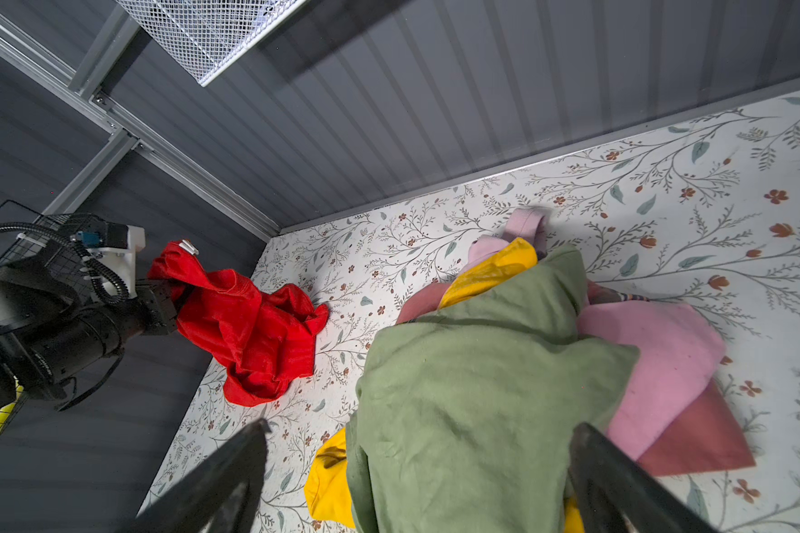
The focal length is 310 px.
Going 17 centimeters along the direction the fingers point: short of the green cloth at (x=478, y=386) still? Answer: no
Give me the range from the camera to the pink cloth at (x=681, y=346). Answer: 26.1 centimeters
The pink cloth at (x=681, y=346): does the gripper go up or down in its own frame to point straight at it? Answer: down
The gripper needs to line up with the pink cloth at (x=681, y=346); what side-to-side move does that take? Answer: right: 22.7 centimeters
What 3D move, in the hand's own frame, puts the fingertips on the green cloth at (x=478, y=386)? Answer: right: 4.8 centimeters, down: 9.8 centimeters, forward: 11.0 centimeters
